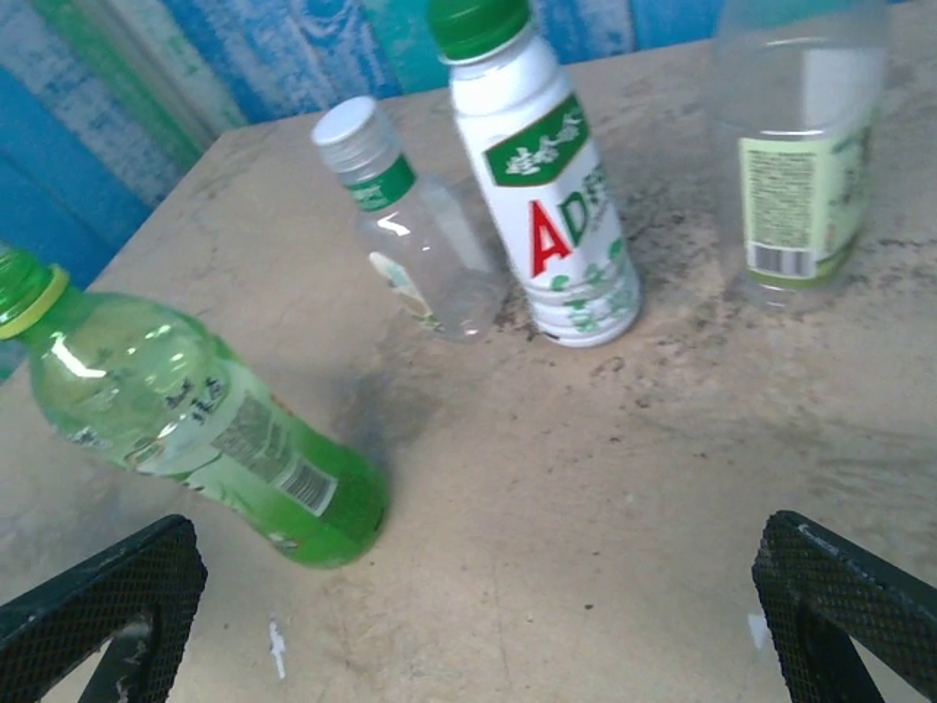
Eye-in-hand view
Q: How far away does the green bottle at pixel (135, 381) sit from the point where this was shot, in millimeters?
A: 212
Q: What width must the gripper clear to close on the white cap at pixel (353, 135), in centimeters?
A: 3.9
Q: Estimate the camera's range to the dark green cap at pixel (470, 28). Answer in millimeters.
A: 218
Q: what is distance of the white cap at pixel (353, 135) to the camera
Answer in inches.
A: 11.2
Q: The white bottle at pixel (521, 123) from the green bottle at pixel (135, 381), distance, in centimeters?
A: 18.3
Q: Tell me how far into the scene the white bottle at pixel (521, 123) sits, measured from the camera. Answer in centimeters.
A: 24.0
